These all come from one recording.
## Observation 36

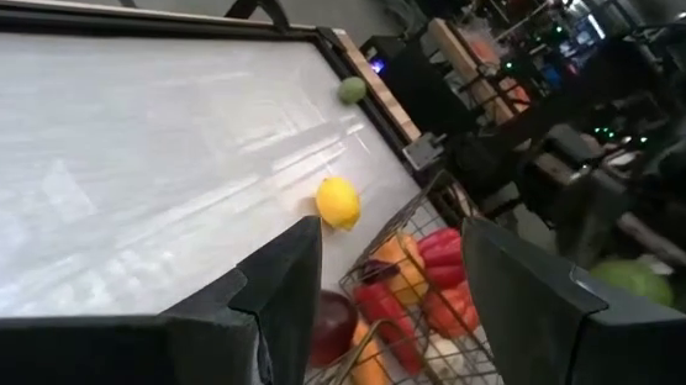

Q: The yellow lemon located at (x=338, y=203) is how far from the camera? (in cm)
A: 50 cm from the camera.
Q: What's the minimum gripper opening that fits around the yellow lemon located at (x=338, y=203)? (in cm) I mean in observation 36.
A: Best guess: 6 cm.
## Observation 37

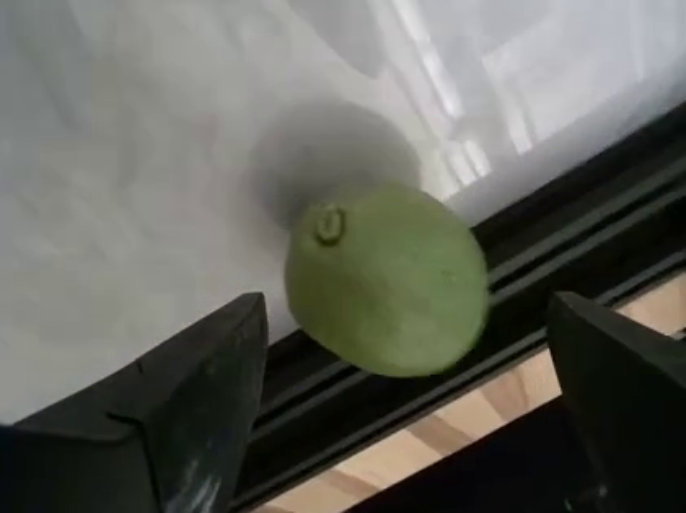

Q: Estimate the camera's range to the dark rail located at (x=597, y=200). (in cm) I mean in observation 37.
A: Close to 19 cm.
